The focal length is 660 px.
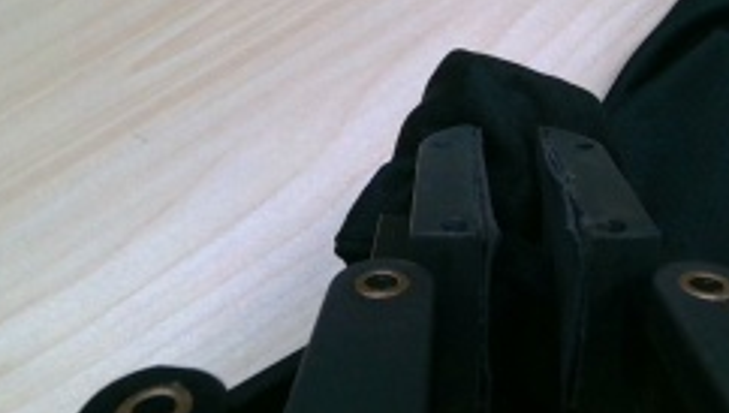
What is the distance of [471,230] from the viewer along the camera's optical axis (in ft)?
0.261

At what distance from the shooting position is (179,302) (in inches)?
7.61

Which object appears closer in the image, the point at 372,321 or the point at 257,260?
the point at 372,321

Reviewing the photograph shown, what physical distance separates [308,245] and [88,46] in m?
0.112

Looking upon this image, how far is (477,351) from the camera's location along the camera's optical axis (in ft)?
0.270

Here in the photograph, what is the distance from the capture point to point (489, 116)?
0.350 ft

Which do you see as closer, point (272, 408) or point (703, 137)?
point (272, 408)

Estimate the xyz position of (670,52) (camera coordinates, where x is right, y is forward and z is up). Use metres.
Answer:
(0.098, 0.196, 0.049)

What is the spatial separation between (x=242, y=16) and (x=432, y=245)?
0.572ft

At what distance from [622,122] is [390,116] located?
7.2 cm

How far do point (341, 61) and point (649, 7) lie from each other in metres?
0.105

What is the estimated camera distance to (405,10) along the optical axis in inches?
8.71

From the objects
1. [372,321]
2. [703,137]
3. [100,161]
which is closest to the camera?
[372,321]

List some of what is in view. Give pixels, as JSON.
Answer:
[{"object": "cloth", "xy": [498, 97]}]

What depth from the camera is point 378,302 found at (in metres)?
0.071

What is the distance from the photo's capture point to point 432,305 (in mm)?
70

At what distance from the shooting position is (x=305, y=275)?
19.0cm

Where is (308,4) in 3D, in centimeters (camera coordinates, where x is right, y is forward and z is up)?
(-1.9, 22.9, 7.1)
